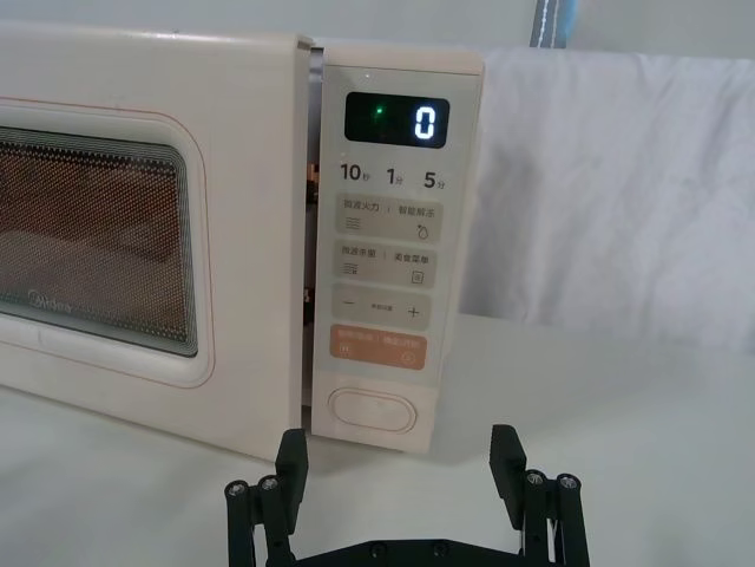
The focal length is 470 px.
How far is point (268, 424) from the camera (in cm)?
29.0
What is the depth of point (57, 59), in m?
0.245
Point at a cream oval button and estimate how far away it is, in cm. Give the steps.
Pixel: (366, 408)
Endpoints: (328, 401), (416, 417)
Apparent size = sqrt((416 - 328)**2 + (417 - 401)**2) = 89 px
True size ~ 5.7 cm
Depth = focal length * true size / apparent size = 470 * 5.7 / 89 = 30.1 cm
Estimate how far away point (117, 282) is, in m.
0.293
